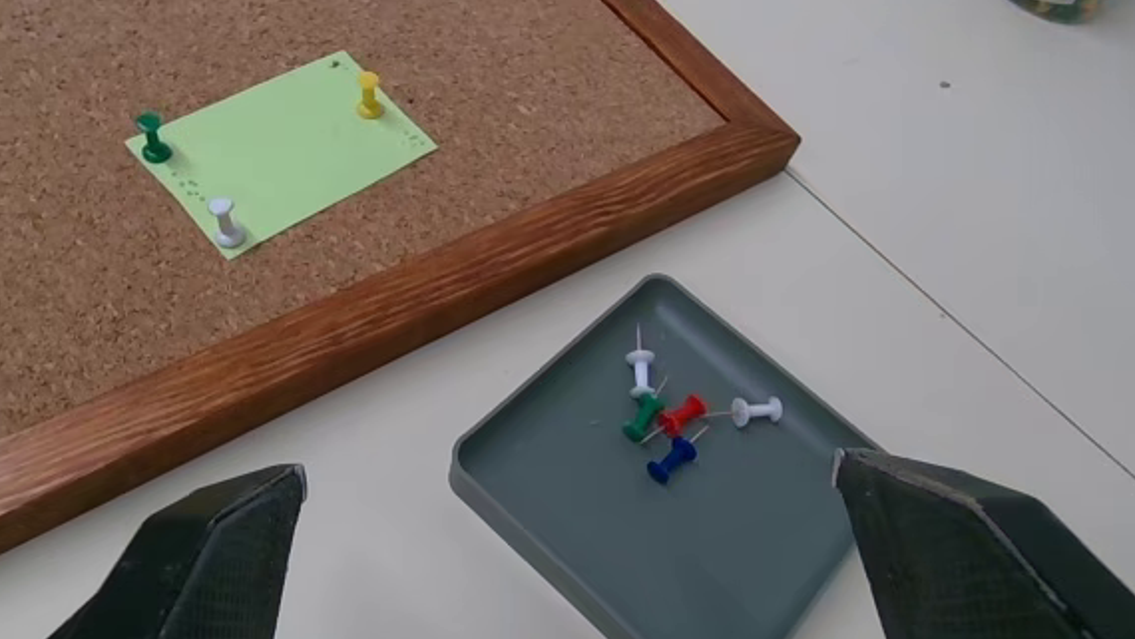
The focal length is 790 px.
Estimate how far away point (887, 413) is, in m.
0.237
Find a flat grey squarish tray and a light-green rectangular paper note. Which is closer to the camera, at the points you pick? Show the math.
Flat grey squarish tray: at (747, 592), depth ≈ 19.6 cm
Light-green rectangular paper note: at (279, 148), depth ≈ 22.8 cm
Compare the depths: 19.6 < 22.8
Answer: flat grey squarish tray
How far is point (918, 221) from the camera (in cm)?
28.3
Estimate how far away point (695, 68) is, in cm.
27.9
